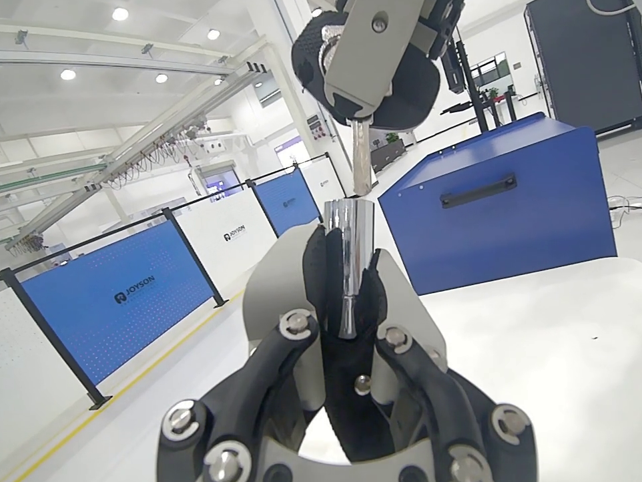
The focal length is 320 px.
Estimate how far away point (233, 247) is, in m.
4.019
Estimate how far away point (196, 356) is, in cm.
255.1
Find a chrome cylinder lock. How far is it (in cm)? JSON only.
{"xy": [350, 233], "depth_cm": 11.4}
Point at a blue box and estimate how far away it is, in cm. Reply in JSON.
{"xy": [500, 211], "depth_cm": 62.0}
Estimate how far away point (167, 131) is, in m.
5.505
